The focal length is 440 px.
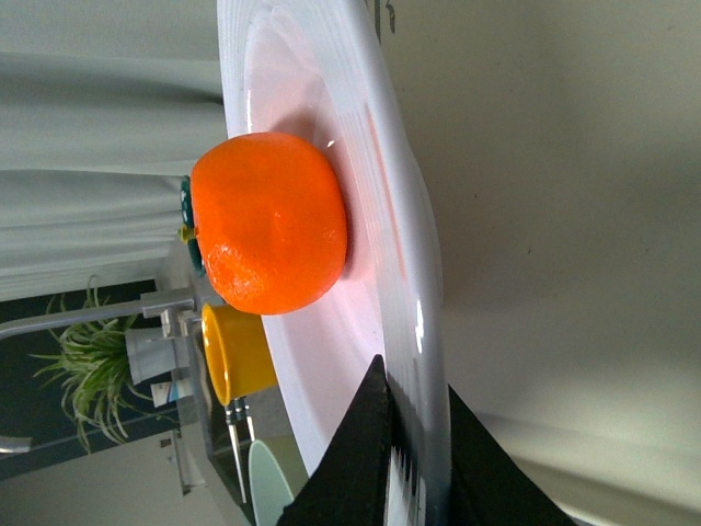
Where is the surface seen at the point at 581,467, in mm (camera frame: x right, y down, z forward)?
(66, 57, 124)

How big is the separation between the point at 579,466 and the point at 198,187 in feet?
0.475

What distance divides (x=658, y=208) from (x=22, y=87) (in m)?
0.398

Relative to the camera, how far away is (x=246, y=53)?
17.6 centimetres

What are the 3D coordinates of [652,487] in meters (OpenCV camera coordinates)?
(0.074, 0.054, 0.107)

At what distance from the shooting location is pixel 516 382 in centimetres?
14.1

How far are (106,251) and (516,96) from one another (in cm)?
108.7

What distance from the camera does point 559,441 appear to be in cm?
13.0

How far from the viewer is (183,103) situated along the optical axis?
389mm

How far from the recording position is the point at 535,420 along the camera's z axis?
0.137 m

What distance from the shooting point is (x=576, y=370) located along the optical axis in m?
0.121

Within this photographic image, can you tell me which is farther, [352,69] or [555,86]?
[555,86]

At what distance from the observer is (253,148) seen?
0.149 m

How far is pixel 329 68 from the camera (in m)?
0.084

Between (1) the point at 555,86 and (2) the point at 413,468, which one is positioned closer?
(2) the point at 413,468

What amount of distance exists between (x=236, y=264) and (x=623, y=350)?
113mm

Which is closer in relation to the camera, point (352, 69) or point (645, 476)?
point (352, 69)

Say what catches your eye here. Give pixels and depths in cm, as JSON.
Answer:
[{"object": "orange", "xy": [272, 221], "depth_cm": 14.1}]
